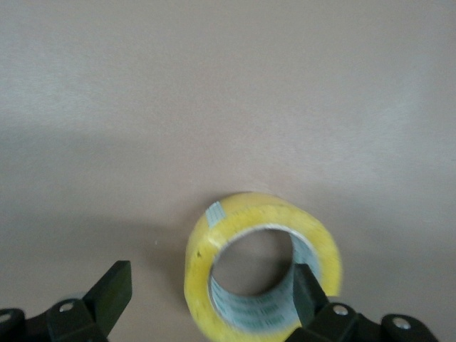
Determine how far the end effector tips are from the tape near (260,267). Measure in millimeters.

79 millimeters

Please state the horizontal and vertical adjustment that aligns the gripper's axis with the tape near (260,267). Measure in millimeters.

right: 36 millimeters, then down: 23 millimeters

